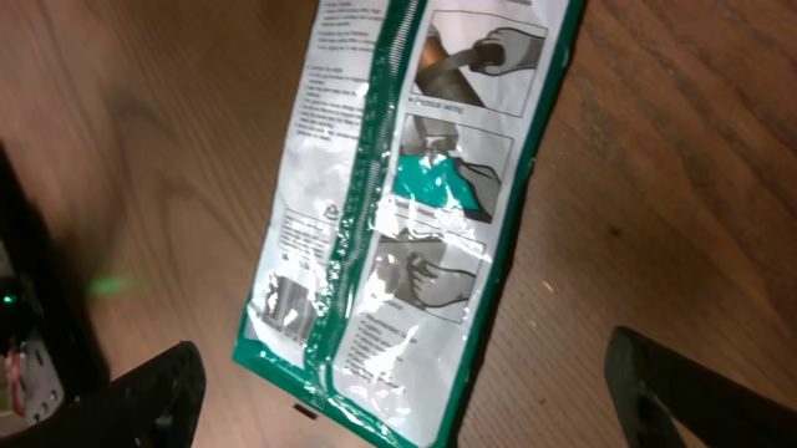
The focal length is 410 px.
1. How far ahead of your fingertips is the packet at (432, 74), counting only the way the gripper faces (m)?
0.124
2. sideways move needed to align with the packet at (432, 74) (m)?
right 0.017
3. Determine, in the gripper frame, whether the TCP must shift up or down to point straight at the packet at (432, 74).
up
